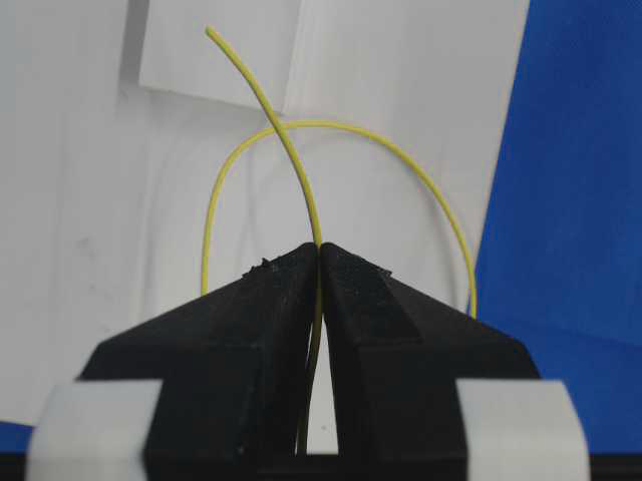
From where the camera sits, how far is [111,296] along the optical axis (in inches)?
10.37

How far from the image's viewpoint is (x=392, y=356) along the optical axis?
7.6 cm

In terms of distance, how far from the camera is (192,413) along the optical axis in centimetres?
6.6

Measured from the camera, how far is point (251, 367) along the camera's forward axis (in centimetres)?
7.2

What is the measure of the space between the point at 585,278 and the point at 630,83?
0.273 feet

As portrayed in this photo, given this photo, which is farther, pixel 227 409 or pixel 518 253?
pixel 518 253

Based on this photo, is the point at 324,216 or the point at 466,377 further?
the point at 324,216

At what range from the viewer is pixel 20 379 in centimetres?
26.8

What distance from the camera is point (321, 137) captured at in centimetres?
25.7

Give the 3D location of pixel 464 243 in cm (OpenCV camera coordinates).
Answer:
(6.4, 0.3, 26.5)

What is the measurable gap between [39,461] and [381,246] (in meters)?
0.21

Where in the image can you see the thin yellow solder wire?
(295, 164)

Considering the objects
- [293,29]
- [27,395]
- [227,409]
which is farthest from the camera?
[27,395]

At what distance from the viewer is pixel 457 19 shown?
253 mm

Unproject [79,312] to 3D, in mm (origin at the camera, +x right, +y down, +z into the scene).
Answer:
(-95, 31, 264)

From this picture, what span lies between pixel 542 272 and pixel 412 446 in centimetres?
22.8

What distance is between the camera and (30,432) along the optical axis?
27.0cm

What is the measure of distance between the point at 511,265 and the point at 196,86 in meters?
0.15
